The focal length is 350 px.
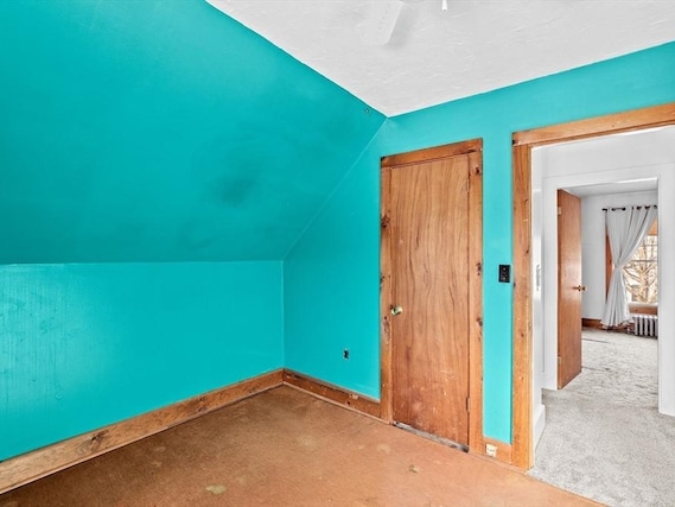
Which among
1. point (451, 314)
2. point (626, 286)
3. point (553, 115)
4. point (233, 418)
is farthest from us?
point (626, 286)

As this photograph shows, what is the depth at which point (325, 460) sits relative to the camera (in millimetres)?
2259

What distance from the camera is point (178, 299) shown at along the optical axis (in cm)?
287

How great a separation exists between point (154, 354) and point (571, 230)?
4.28m

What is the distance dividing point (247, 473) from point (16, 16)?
2.39m

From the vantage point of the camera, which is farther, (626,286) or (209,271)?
(626,286)

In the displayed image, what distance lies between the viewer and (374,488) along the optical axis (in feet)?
6.47

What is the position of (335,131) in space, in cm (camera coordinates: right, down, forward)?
(-1, -87, 252)

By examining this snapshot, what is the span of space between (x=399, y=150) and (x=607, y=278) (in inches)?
235

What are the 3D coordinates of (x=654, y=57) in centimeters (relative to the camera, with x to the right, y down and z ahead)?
(159, -98, 170)

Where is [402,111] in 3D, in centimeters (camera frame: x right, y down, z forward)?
(48, -105, 258)

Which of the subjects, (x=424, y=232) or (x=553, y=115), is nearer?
(x=553, y=115)

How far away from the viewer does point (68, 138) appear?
1693mm

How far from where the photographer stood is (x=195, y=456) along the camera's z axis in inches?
91.7

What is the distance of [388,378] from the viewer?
272 cm

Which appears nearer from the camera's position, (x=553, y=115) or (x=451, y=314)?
(x=553, y=115)

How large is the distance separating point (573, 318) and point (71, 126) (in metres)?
4.54

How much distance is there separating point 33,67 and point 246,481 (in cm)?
224

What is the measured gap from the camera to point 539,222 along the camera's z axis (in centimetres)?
254

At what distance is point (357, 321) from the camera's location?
2.95m

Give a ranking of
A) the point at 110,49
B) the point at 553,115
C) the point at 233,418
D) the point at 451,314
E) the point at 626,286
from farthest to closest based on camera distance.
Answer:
the point at 626,286
the point at 233,418
the point at 451,314
the point at 553,115
the point at 110,49

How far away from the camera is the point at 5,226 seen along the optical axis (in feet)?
6.25

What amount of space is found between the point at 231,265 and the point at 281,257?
1.78 ft
